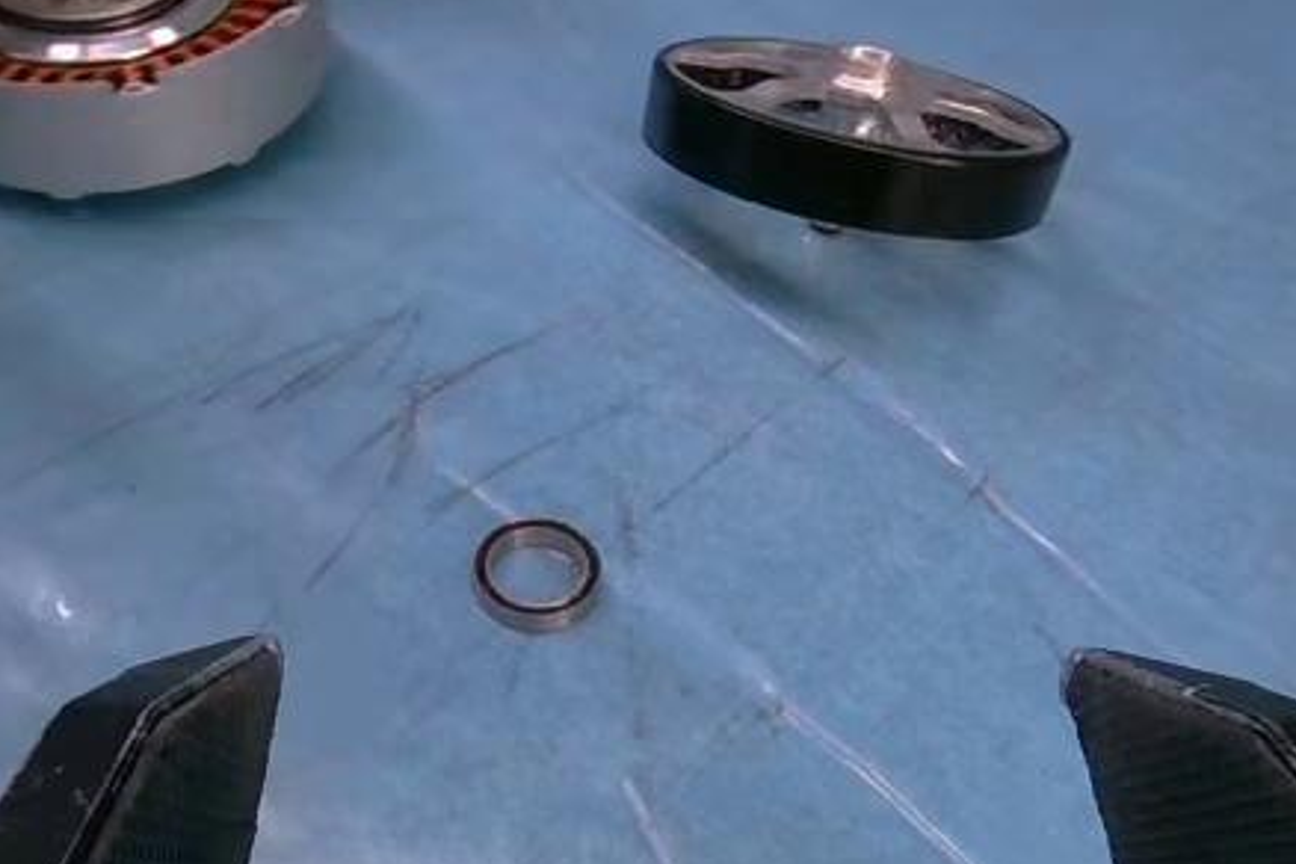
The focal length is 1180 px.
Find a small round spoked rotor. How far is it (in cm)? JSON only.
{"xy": [859, 131], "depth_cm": 21.3}
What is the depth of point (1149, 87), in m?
0.299
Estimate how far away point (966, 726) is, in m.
0.178
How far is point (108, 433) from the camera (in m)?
0.199
